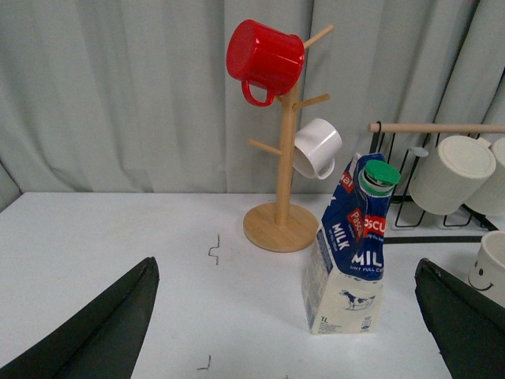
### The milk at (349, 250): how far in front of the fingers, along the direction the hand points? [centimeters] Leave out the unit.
16.1

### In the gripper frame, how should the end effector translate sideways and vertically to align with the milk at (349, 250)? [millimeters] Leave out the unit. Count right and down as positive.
86, 131

